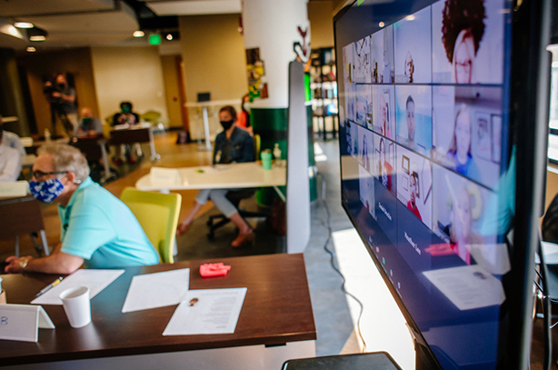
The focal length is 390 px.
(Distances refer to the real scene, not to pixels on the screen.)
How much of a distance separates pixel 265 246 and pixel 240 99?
7.52m

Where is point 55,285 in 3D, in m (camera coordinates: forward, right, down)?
(1.57, -0.90, 0.41)

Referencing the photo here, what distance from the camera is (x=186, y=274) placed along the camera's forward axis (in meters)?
1.61

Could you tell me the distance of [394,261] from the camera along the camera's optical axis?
2.84ft

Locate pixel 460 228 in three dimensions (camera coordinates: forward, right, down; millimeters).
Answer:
(528, 247, 59)

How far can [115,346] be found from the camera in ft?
3.86

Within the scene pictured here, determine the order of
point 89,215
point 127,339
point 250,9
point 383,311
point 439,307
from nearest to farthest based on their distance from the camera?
point 439,307, point 127,339, point 89,215, point 383,311, point 250,9

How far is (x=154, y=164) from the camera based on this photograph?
28.1ft

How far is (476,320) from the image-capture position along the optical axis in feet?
1.66

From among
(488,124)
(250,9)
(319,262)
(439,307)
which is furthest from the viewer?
(250,9)

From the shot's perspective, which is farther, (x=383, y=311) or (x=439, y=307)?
(x=383, y=311)

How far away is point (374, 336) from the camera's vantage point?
2.25 m

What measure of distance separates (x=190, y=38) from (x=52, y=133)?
7.77m

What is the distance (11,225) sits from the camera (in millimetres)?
3410

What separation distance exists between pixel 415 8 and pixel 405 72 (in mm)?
105

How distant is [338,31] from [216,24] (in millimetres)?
9857

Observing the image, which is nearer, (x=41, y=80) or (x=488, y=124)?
(x=488, y=124)

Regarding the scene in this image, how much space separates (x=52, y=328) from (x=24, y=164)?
15.3 ft

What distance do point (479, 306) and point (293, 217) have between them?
7.15 ft

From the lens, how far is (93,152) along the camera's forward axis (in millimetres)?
7145

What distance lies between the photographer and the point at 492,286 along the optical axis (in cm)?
46

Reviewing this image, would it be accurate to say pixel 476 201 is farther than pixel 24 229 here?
No

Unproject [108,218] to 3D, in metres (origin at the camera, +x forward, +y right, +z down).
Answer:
(1.78, -0.78, 0.15)
